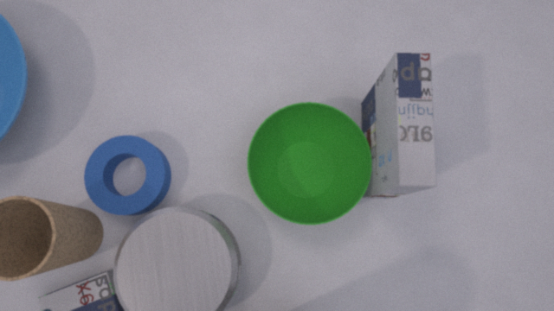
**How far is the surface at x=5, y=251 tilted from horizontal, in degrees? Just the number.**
87

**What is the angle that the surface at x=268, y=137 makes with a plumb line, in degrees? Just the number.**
30

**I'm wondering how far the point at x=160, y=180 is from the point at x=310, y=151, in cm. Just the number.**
11.6

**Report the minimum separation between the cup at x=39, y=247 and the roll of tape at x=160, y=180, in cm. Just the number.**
0.9

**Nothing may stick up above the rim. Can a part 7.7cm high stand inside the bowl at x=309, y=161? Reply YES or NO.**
NO

